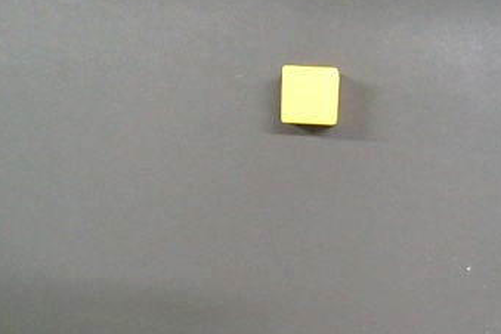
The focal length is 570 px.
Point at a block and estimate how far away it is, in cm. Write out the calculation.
Position in the image: (308, 96)
Edge pixels: (309, 127), (311, 65)
Apparent size = √((311 − 309)² + (127 − 65)²) = 62 px
True size ≈ 5.4 cm
Distance = focal length × true size ÷ apparent size = 570 × 5.4 ÷ 62 = 49.6 cm
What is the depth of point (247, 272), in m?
0.598
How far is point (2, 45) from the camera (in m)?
0.567
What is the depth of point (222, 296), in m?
0.604
